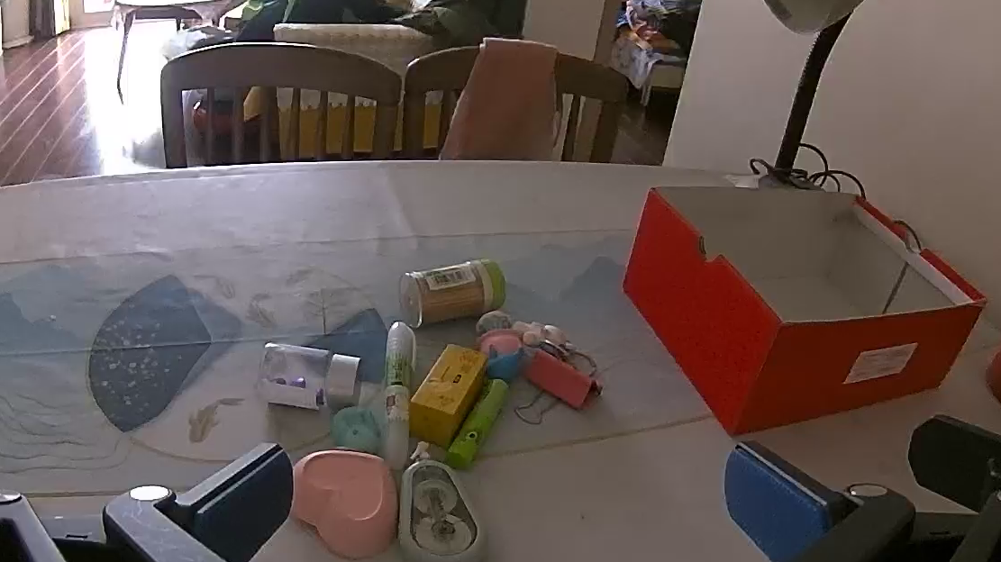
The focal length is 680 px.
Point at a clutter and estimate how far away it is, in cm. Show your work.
Location: (425, 397)
Opposite edges: (423, 380), (471, 408)
Apparent span = sqrt((471 - 423)**2 + (408 - 380)**2) = 56 px
Physical span ~ 3.7 cm
Distance = focal length * physical span / apparent span = 680 * 3.7 / 56 = 44.9 cm
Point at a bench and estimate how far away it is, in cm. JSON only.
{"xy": [607, 536], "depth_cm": 39.2}
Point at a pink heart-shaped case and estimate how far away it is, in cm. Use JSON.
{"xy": [343, 496], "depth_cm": 35.9}
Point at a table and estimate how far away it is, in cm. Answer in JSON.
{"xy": [97, 462], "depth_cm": 36.5}
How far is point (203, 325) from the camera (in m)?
0.496
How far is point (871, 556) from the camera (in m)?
0.072
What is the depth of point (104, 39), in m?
3.716
